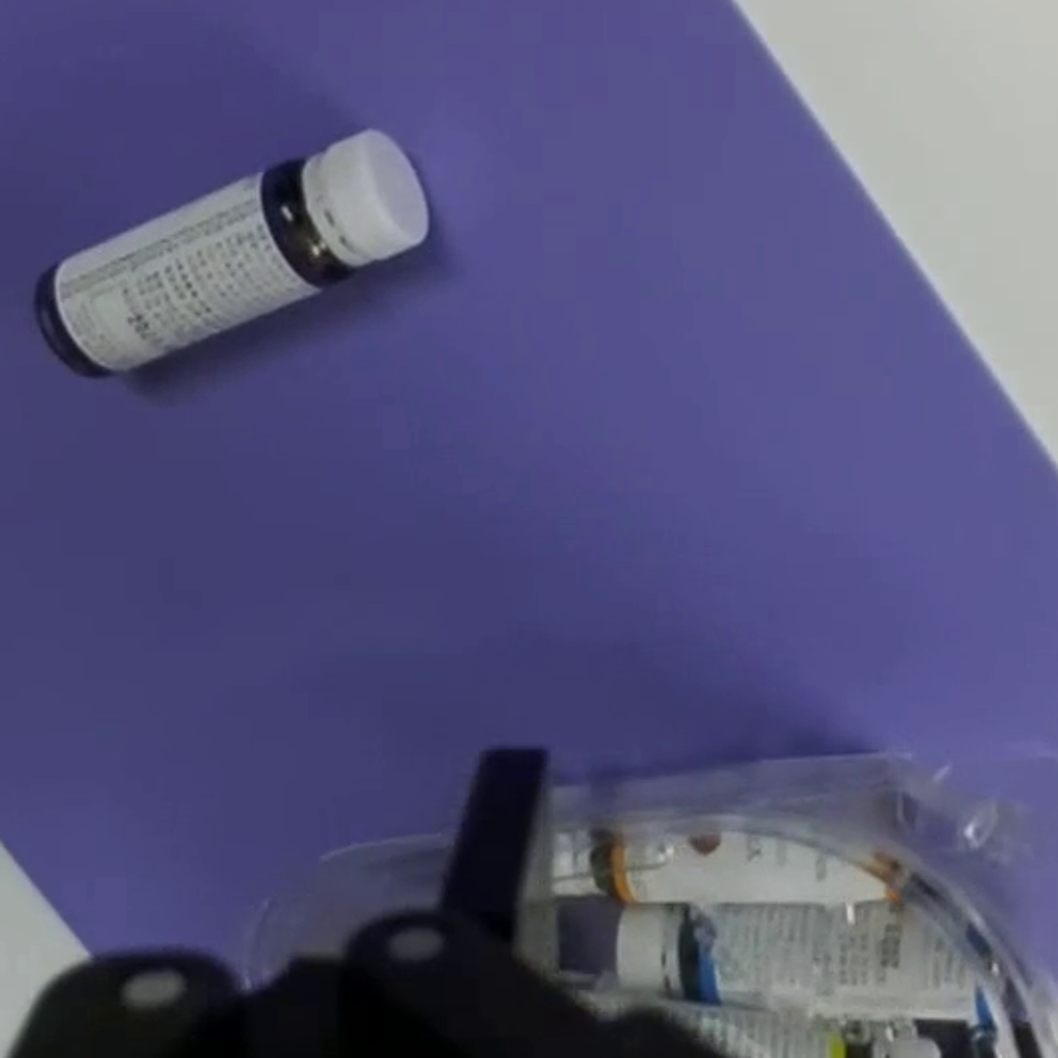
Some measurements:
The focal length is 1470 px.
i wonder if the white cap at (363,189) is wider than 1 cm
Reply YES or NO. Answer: YES
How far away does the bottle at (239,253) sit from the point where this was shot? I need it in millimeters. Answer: 274 mm
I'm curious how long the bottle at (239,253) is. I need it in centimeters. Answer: 8.2 cm
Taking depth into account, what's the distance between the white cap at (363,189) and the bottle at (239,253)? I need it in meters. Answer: 0.028 m
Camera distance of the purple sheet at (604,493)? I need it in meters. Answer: 0.297 m
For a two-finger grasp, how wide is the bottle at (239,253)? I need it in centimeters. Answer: 2.3 cm
